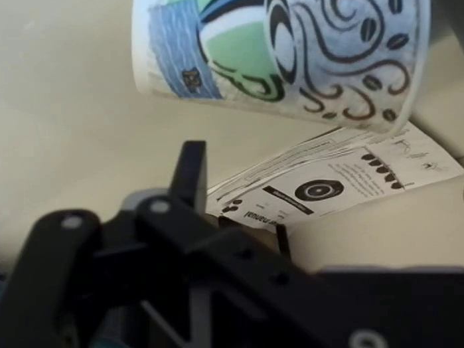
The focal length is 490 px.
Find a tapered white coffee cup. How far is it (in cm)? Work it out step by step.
Pixel: (275, 36)
Endpoints: (132, 38), (429, 38)
Span in the image = 429 - 132 = 297 px
Real span ~ 12.4 cm
Distance = focal length * real span / span in the image = 490 * 12.4 / 297 = 20.5 cm
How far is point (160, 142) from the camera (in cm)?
36.7
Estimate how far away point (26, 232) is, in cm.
48.4
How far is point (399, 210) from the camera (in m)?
0.493
